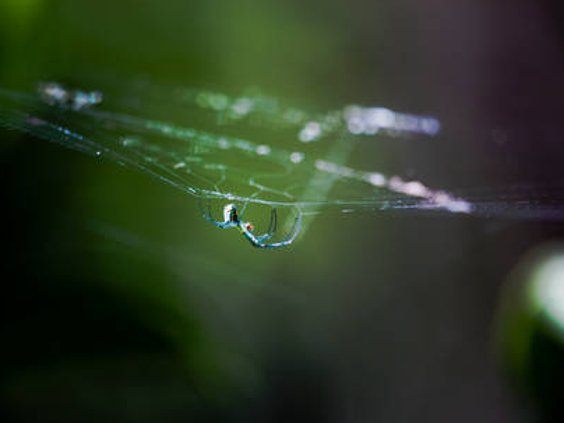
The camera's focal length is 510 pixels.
Is the spider at pixel 250,228 or the spot at pixel 133,6 the nearer one? Answer: spider at pixel 250,228
Distance between the spider at pixel 250,228 and the spot at pixel 133,6 please
[centimeters] Digits only. Answer: 6.0
The spot at pixel 46,164 and the spot at pixel 59,42: distance, in centimeters? Digits only. Answer: 2.3
Range to the spot at pixel 24,246, in centimeters? Digits only. Answer: 9.9
Find the distance between the spot at pixel 46,164 and the camera. [centimeters] Digits only. Answer: 9.8
depth from camera for the spot at pixel 59,42
[centimeters] Digits only. Answer: 9.8
